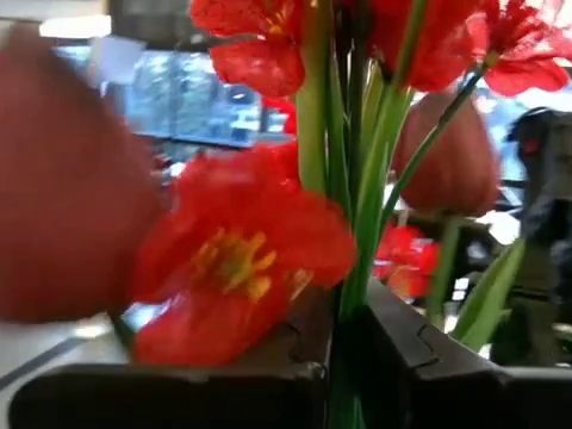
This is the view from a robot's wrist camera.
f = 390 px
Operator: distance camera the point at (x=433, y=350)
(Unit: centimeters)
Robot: About 5.9 centimeters.
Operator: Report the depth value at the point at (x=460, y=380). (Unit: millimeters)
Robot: About 42 millimeters.
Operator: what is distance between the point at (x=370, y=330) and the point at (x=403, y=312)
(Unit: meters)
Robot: About 0.008 meters.
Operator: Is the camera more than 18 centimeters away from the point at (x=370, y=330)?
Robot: No.
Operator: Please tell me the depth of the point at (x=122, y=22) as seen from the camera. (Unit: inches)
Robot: About 133.3 inches.
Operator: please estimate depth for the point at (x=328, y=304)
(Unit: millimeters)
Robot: About 78 millimeters.
